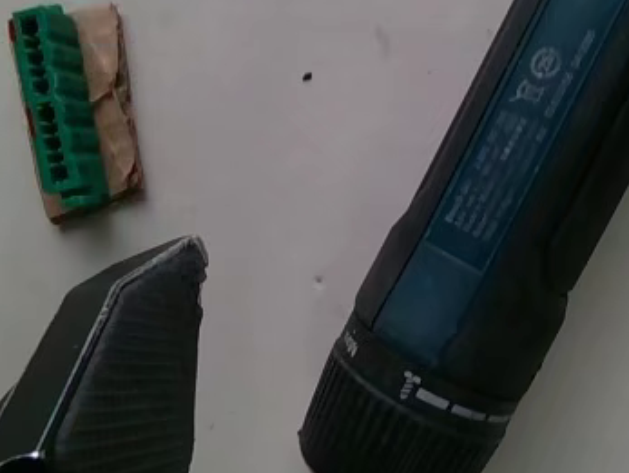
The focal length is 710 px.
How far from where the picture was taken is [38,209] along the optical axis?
0.172 m

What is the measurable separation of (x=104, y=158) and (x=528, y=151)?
0.324ft

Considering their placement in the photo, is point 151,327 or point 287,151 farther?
point 287,151

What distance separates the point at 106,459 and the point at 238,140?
0.328 ft

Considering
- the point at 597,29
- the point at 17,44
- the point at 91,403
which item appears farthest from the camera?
the point at 17,44

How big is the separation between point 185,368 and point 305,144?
70 mm

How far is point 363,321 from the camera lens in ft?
0.414

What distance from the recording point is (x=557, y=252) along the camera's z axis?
12.0 centimetres

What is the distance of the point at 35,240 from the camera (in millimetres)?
173

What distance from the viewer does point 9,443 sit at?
0.215 ft

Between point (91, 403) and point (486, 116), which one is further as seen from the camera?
point (486, 116)

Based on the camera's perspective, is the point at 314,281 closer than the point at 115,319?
No

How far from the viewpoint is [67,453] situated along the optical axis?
6.6 centimetres

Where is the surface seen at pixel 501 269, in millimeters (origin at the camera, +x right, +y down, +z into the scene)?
(32, 6, 118)

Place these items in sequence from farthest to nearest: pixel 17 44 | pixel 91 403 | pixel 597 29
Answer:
pixel 17 44, pixel 597 29, pixel 91 403

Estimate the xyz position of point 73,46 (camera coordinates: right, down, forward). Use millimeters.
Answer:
(-55, -43, 164)

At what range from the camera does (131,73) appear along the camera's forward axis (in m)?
0.166

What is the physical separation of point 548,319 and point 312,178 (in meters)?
0.061

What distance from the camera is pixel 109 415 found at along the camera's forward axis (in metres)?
0.073

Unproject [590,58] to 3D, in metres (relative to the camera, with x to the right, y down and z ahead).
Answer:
(0.045, -0.029, 0.112)

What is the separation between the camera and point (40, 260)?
0.173 m

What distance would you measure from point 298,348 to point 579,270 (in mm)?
66
